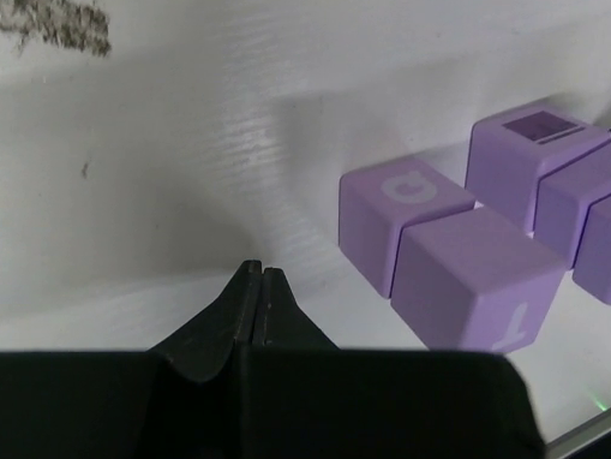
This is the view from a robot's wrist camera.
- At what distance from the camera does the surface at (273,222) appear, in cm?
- 14.9 cm
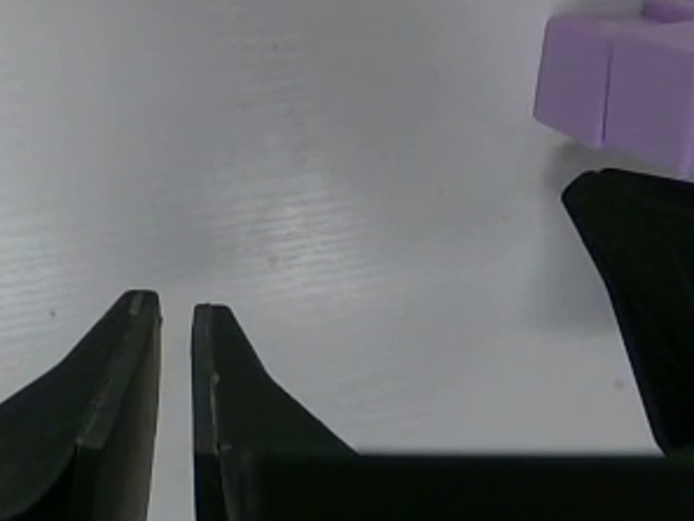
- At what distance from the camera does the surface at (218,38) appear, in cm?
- 22.9 cm
